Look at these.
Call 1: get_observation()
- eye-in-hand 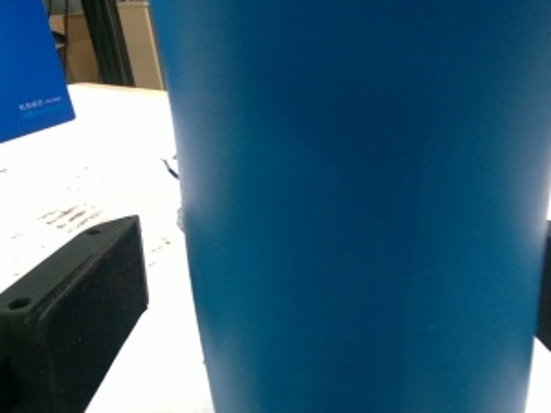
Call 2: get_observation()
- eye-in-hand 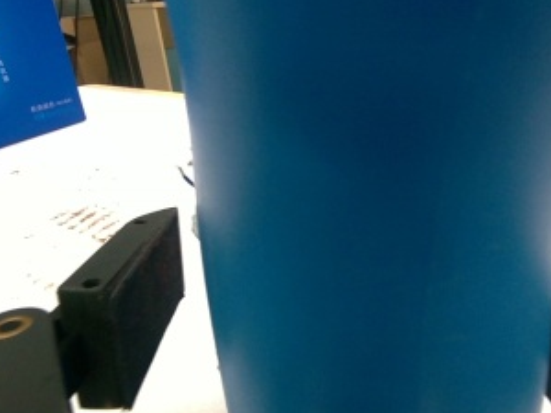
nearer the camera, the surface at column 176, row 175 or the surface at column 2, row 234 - the surface at column 2, row 234
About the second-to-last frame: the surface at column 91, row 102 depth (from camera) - 56.2cm
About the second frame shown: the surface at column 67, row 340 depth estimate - 6.4cm
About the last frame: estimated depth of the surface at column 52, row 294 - 20.4cm
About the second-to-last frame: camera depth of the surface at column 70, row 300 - 6.6cm
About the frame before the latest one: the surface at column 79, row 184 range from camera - 31.6cm
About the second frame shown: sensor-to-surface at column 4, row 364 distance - 5.4cm
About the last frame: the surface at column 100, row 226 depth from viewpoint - 26.1cm
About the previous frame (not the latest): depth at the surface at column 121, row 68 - 153.7cm
